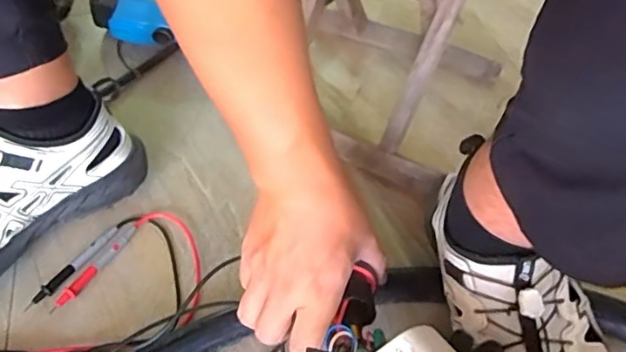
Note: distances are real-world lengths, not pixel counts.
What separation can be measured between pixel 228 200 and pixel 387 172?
0.550 feet

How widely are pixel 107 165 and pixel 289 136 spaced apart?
9.92 inches

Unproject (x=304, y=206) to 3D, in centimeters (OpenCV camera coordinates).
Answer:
(-0.6, 2.0, 37.3)

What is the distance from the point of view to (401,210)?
58.7 cm

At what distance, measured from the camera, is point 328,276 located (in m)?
0.381

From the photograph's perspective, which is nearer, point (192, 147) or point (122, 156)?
point (122, 156)

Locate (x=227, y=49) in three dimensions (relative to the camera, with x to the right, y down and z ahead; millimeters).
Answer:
(-47, -70, 310)

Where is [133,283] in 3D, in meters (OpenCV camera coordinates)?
(-0.166, 0.100, 0.509)

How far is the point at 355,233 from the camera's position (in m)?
0.394

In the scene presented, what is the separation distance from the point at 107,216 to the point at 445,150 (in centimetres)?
36.7

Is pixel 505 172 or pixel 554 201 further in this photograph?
pixel 505 172

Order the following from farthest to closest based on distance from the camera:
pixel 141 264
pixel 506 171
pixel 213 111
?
pixel 213 111 > pixel 141 264 > pixel 506 171

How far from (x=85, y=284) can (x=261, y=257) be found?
0.204 meters

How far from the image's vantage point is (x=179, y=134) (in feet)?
2.091

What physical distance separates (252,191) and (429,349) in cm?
28.3

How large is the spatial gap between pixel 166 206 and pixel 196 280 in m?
0.095

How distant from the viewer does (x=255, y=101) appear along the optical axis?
33.2 cm

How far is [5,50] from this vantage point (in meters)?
0.409

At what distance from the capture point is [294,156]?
0.356 m

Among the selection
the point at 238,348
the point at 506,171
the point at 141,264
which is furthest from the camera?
the point at 141,264

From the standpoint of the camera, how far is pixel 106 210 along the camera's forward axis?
54.7cm

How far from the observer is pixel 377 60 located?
747 millimetres

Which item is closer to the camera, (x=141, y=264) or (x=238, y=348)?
(x=238, y=348)
